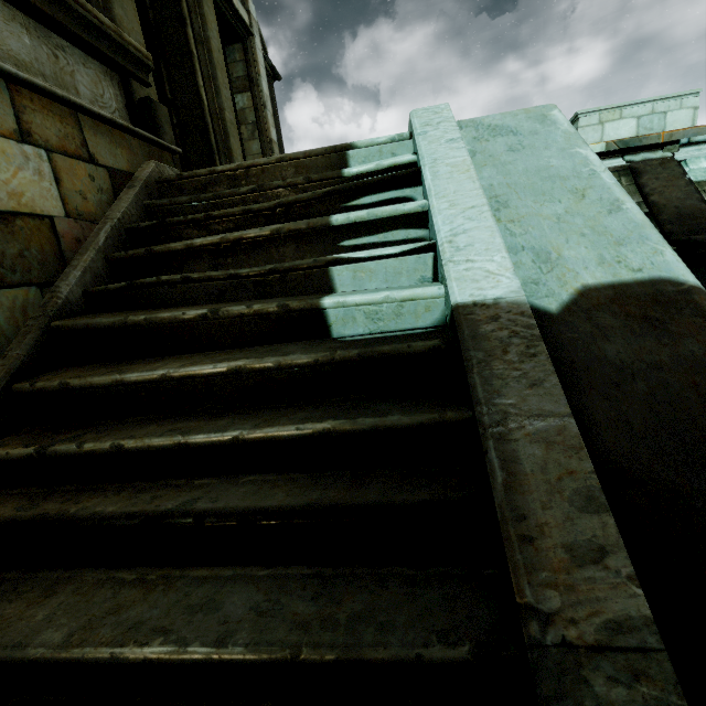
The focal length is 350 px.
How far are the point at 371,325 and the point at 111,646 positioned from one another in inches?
64.4

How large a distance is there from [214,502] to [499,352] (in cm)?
131

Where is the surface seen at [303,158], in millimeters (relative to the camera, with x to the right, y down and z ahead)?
(-428, -1698, 3078)

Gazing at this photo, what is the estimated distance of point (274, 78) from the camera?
10883mm

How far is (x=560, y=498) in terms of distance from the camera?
43.4 inches

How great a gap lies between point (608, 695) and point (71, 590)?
180cm

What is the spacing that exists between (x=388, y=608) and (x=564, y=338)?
1296 millimetres

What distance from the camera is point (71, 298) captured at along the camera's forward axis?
2.32 m

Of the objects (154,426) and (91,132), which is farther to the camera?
(91,132)

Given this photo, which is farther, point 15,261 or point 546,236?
point 15,261

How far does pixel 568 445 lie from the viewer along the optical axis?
1189 mm

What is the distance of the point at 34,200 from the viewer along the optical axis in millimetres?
2266

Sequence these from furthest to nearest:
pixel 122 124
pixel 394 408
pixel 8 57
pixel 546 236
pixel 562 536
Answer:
pixel 122 124 → pixel 8 57 → pixel 546 236 → pixel 394 408 → pixel 562 536

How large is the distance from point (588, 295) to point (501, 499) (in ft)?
3.73

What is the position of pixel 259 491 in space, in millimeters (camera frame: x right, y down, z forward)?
(-386, 573, 1461)

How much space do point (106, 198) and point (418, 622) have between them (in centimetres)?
349

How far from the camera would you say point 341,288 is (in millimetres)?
2170

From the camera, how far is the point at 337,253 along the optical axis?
240 cm

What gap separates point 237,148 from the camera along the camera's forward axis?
6.03m

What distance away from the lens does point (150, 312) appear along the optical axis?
2.14 m

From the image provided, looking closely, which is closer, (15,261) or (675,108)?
(15,261)

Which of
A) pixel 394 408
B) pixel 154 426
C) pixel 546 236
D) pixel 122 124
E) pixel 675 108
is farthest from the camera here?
pixel 675 108

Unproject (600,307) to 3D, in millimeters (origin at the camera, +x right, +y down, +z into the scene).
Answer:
(1151, -213, 1641)
